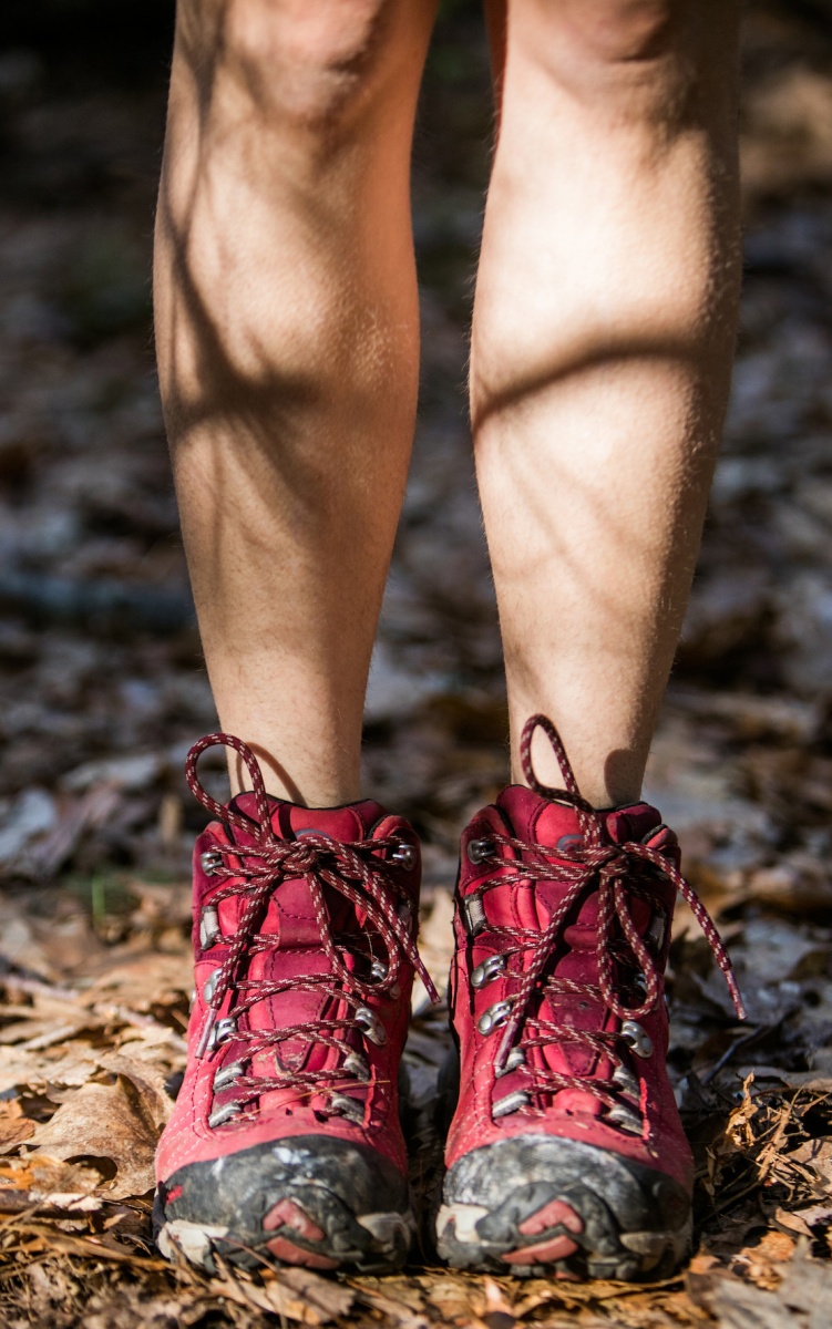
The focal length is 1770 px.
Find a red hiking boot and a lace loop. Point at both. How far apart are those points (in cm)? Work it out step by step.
Red hiking boot: pixel (565, 1038), depth ≈ 73.3 cm
Lace loop: pixel (609, 890), depth ≈ 75.5 cm
Gap across the image ≈ 6.2 cm
Depth gap = 75.5 − 73.3 = 2.2 cm
Total distance = √(gap across the image² + depth gap²) = √(6.2² + 2.2²) = 6.6 cm
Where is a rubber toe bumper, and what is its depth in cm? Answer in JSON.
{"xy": [287, 1207], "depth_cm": 68.4}
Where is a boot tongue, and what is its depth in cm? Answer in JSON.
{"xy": [301, 924], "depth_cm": 76.3}
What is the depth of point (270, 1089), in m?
0.725
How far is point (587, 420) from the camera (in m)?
0.758
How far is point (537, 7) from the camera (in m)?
0.721
